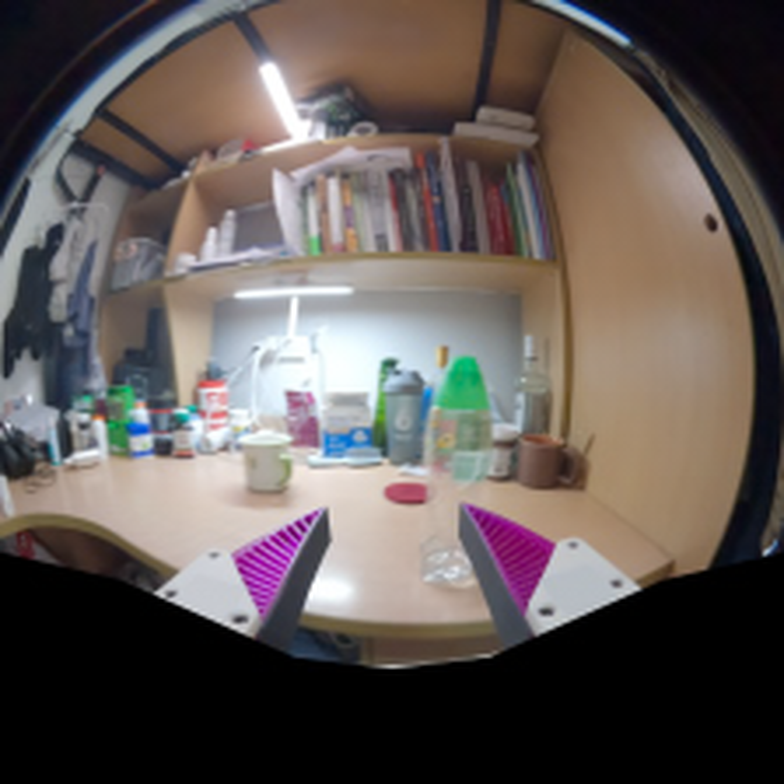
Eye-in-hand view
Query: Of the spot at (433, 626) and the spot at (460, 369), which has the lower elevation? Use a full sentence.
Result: Of the spot at (433, 626) and the spot at (460, 369), the spot at (433, 626) is lower.
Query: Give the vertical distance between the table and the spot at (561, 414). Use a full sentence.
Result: The spot at (561, 414) is 13.6 cm above the table.
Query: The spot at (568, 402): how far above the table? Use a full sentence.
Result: The spot at (568, 402) is 16.3 cm above the table.
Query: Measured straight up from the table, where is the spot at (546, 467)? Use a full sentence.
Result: The spot at (546, 467) is 4.5 cm above the table.
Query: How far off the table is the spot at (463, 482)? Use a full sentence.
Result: Measured up from the table, the spot at (463, 482) is at 12.0 cm.
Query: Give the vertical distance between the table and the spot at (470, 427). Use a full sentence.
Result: The spot at (470, 427) is 16.8 cm above the table.
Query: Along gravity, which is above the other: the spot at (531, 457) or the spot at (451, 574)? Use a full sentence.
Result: Of the spot at (531, 457) and the spot at (451, 574), the spot at (531, 457) is higher.
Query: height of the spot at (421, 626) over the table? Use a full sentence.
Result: Relative to the table, the height of the spot at (421, 626) is 0.0 cm.
